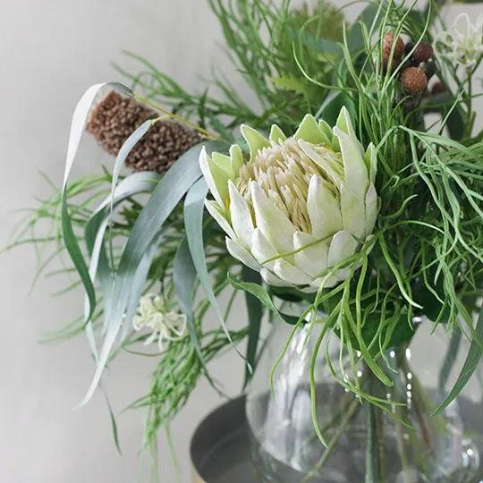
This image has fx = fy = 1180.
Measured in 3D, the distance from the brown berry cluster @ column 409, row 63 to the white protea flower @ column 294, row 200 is 13 cm.
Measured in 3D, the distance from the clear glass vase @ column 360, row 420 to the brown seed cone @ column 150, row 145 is 26 cm.
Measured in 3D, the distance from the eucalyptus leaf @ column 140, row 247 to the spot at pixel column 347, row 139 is 17 cm.
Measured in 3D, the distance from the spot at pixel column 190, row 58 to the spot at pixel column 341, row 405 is 37 cm.
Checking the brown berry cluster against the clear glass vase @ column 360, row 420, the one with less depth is the brown berry cluster.
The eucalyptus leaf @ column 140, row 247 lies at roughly 80 cm from the camera.
